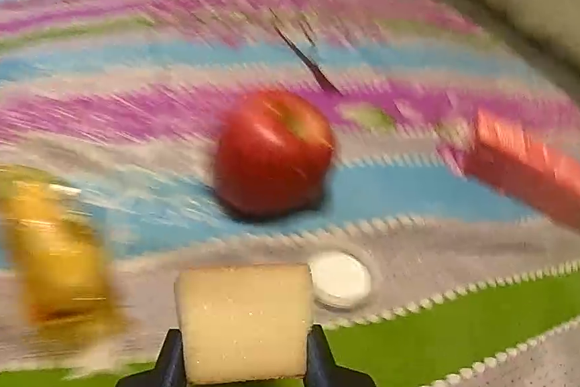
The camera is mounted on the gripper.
Q1. If the pale yellow sponge block at (244, 323) and the red apple swapped places, would the pale yellow sponge block at (244, 323) end up farther from the camera than it is now?
A1. Yes

Q2. When painting this scene from back to front, would the red apple be painted after the pale yellow sponge block at (244, 323)?
A2. No

Q3. Which of the red apple or the pale yellow sponge block at (244, 323) would throw a shadow covering less area if both stood equally far from a single light?
A3. The pale yellow sponge block

Q4. Which would need the larger protective sleeve, the pale yellow sponge block at (244, 323) or the red apple?
A4. The red apple

